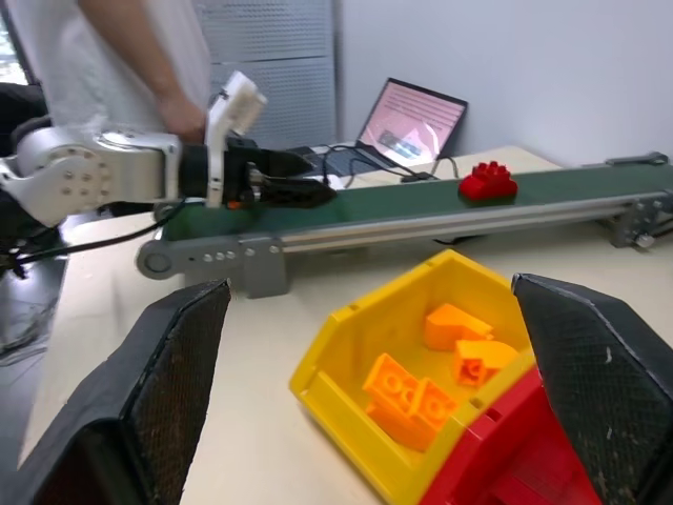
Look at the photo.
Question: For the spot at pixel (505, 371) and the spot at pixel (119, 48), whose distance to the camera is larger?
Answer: The spot at pixel (119, 48).

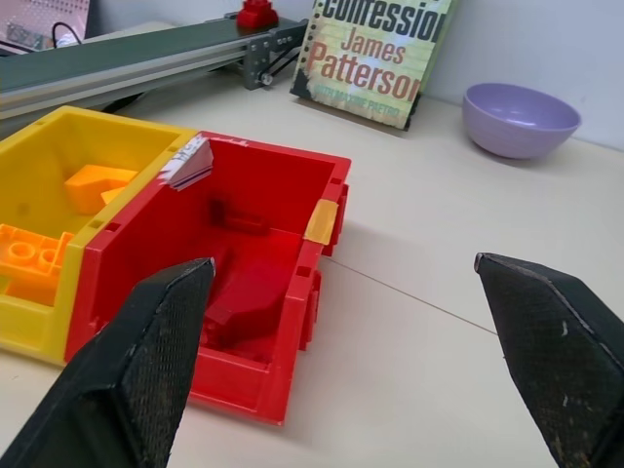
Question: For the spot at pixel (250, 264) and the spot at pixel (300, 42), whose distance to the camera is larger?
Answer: The spot at pixel (300, 42).

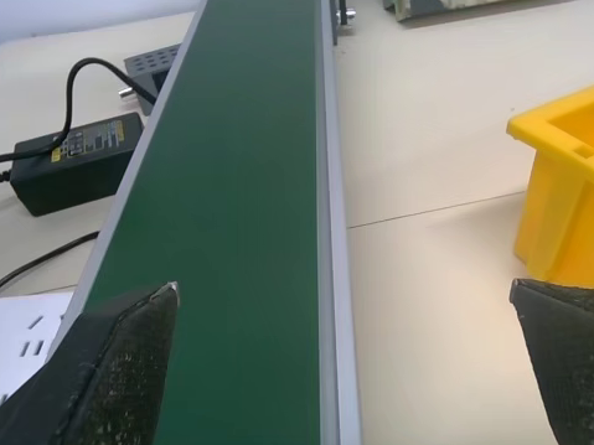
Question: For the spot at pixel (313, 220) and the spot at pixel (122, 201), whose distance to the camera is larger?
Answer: The spot at pixel (122, 201).

